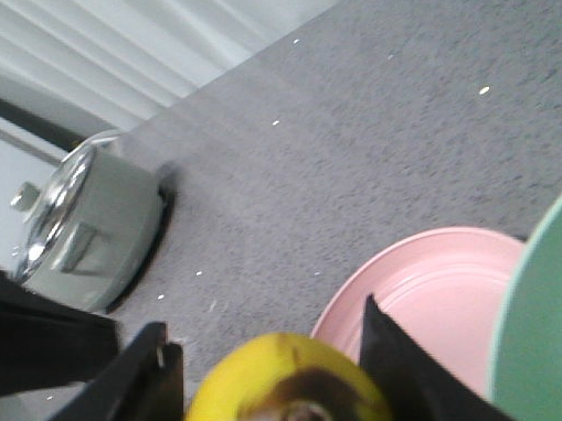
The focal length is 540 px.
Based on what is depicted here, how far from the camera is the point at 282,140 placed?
64.3 centimetres

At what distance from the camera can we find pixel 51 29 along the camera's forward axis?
100.3 cm

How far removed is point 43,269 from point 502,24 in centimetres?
63.0

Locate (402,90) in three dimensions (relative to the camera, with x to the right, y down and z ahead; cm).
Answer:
(10.9, -10.8, 49.5)

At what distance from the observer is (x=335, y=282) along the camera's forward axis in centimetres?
44.0

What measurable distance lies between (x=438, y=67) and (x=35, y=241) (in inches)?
24.74

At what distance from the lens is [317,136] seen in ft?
1.901

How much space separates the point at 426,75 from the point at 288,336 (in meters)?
0.423

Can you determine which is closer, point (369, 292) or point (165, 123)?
point (369, 292)

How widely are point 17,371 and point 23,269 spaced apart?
2.036ft

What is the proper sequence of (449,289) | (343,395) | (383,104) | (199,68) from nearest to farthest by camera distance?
(343,395)
(449,289)
(383,104)
(199,68)

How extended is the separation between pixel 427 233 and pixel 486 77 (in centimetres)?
14.7

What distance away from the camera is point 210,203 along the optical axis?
0.726m

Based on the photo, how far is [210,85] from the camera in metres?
0.985

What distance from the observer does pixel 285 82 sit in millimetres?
715

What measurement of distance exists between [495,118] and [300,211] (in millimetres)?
206

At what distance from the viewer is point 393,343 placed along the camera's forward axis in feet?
0.320

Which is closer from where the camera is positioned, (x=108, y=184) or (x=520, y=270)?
(x=520, y=270)

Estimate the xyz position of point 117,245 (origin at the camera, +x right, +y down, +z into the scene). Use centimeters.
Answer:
(-23.6, 5.0, 77.8)

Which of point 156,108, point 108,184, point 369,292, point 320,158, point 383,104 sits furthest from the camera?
point 156,108

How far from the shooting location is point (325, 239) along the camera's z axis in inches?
18.82

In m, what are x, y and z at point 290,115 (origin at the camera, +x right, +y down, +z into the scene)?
(0.012, -0.115, 0.656)

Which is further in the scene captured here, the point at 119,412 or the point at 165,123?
the point at 165,123
